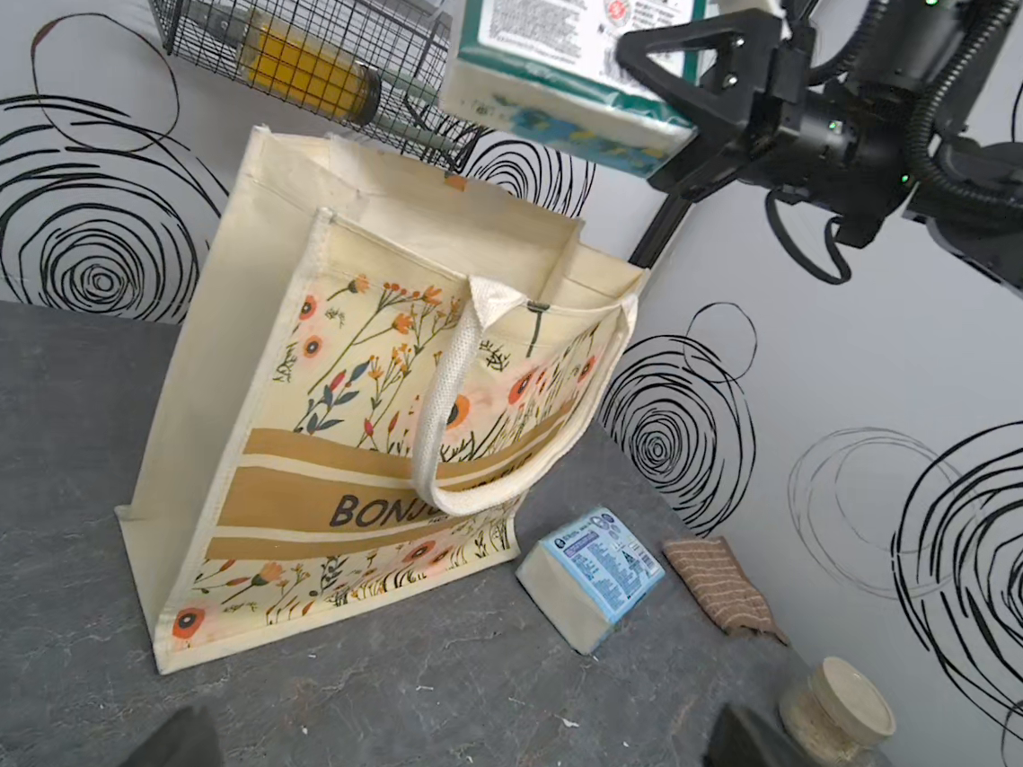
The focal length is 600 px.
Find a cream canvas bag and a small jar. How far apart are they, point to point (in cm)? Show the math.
Cream canvas bag: at (357, 438), depth ≈ 36.0 cm
Small jar: at (833, 712), depth ≈ 59.0 cm
Gap across the image ≈ 50.4 cm
Depth gap = 59.0 - 36.0 = 23.0 cm
Straight-line distance = √(gap across the image² + depth gap²) = √(50.4² + 23.0²) = 55.4 cm
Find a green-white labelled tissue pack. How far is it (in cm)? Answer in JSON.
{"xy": [552, 27], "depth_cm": 32.2}
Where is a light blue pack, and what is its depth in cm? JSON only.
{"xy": [591, 577], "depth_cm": 57.6}
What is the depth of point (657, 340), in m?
1.02
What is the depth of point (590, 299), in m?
0.52
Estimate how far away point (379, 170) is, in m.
0.46
